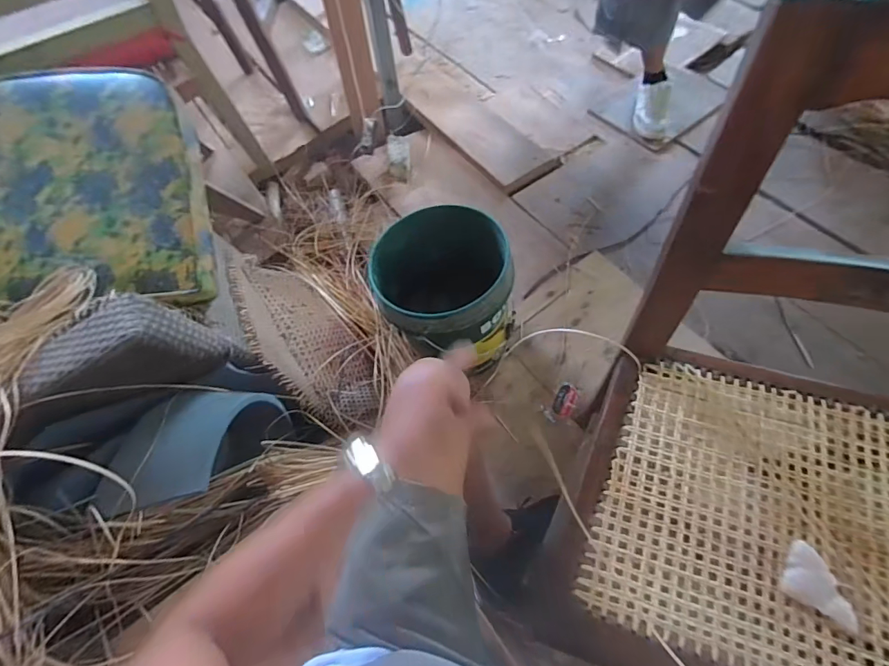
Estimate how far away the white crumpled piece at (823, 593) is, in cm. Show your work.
Edge pixels: (781, 574), (858, 626)
Actual size ≈ 10.0 cm
Size in the image = √((858 − 781)² + (626 − 574)²) = 93 px
Focal length ≈ 440 px
Depth = focal length × actual size ÷ size in the image = 440 × 10.0 ÷ 93 = 47.3 cm
